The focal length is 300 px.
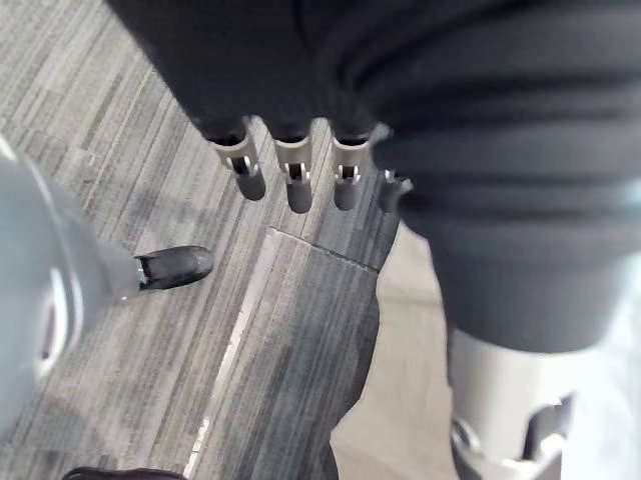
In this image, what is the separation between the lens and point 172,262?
0.511 metres

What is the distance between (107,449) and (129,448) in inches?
1.20

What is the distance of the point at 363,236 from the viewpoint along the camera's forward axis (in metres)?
0.691

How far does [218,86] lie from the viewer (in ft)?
0.246

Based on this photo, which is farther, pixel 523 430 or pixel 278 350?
pixel 278 350

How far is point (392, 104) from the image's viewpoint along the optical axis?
0.176 ft

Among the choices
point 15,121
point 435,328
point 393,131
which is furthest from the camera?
point 15,121

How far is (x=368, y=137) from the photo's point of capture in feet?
0.431

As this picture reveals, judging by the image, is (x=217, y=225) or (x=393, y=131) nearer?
(x=393, y=131)

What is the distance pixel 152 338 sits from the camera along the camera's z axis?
0.510 m

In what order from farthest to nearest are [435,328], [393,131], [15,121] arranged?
[15,121] > [435,328] > [393,131]

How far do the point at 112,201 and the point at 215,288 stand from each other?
22.0 cm

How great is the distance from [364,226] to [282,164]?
0.547 m

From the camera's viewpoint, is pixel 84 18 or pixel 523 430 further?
pixel 84 18

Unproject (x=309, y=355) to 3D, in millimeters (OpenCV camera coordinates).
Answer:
(-38, 212, 616)

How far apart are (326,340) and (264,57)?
0.615m

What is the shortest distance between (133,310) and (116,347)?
6.1 cm

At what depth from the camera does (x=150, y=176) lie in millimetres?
526

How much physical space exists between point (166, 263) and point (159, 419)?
0.259 m

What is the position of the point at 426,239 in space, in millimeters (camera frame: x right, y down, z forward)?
(19, -2, 58)

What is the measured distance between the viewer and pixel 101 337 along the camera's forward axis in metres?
0.482

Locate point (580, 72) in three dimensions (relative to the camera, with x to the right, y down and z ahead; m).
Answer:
(0.032, -0.023, 0.038)

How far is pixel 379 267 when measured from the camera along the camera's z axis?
70.3 cm
